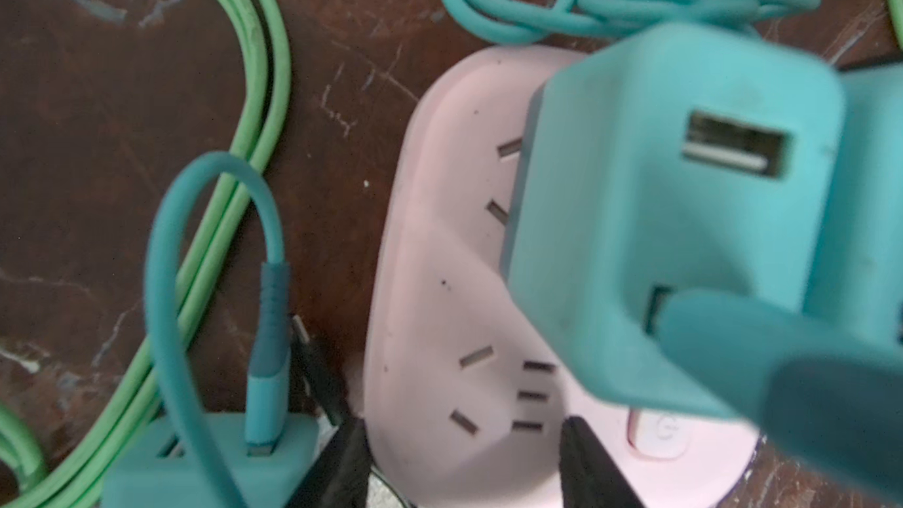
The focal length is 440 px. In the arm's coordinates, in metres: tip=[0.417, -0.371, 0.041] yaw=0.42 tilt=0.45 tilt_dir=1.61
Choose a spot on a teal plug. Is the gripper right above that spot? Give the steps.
Teal plug: at (680, 146)
Where the gripper would land: (461, 447)
Gap right in the image: about 0.014 m
Gap up in the image: about 0.057 m
Image right, in the arm's axes = (cos(yaw), sin(yaw)) = (cos(0.42), sin(0.42)) = (0.913, 0.408)
Image up, in the arm's axes = (-sin(yaw), cos(yaw)) = (-0.408, 0.913)
Move = gap right * image right + gap up * image up = 0.014 * (0.913, 0.408) + 0.057 * (-0.408, 0.913) = (-0.010, 0.058) m
Goal = tip + move = (0.417, -0.371) + (-0.010, 0.058) = (0.407, -0.313) m
Distance to move = sqrt((-0.010)^2 + 0.058^2) = 0.059 m
Lined up (within 0.02 m)? 0.059 >= 0.02, so no
